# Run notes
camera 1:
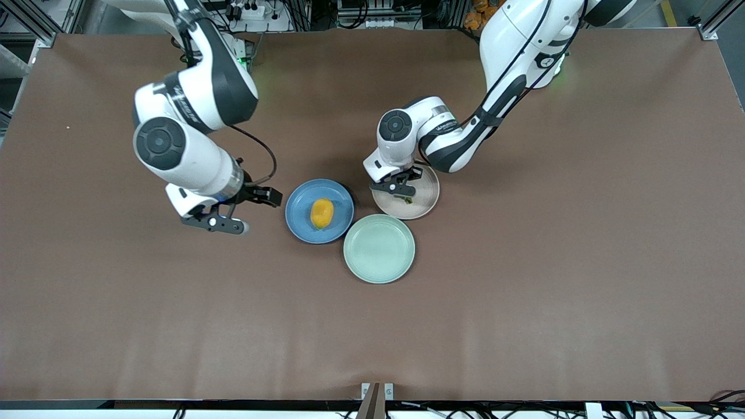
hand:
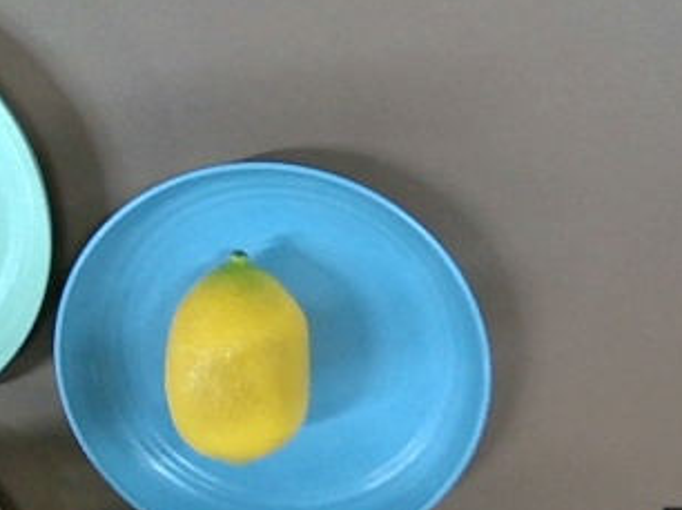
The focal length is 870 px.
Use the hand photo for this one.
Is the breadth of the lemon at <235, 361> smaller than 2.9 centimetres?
no
